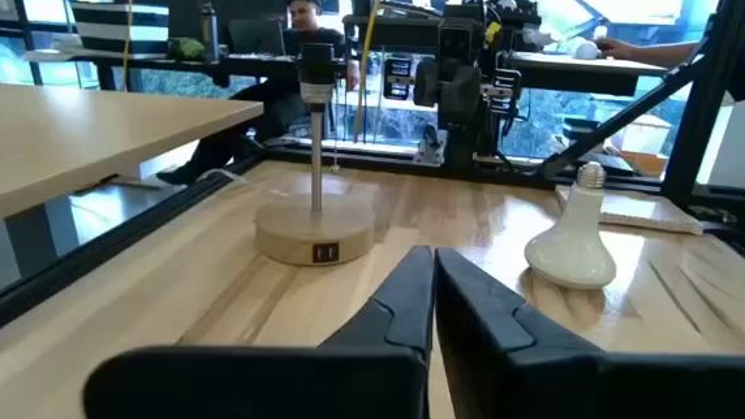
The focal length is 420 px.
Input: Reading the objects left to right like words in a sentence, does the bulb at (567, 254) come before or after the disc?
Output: After
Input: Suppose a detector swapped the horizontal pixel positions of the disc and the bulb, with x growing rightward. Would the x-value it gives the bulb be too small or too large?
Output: Too small
